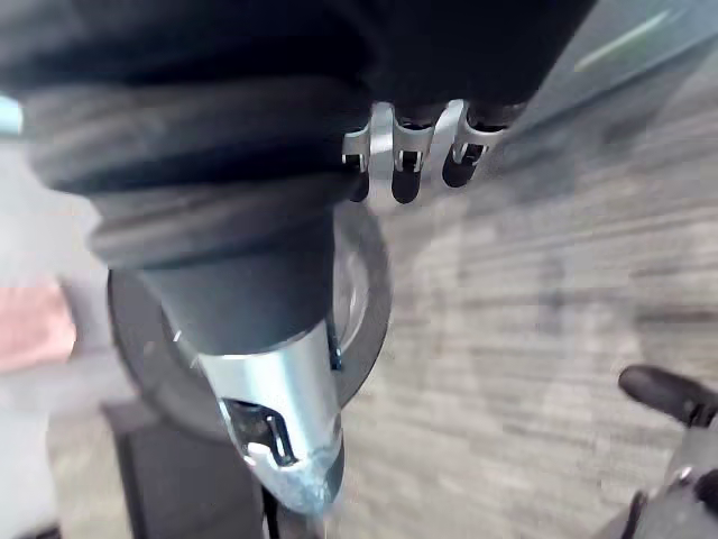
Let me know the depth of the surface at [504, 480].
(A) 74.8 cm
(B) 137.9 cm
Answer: A
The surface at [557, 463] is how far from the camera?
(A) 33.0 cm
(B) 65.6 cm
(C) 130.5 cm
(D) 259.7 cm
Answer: B
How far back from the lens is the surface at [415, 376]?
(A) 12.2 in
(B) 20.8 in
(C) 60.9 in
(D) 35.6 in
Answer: D
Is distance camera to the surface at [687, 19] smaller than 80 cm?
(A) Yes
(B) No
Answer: A
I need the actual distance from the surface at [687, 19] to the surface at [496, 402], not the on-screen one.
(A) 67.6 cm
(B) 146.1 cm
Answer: A
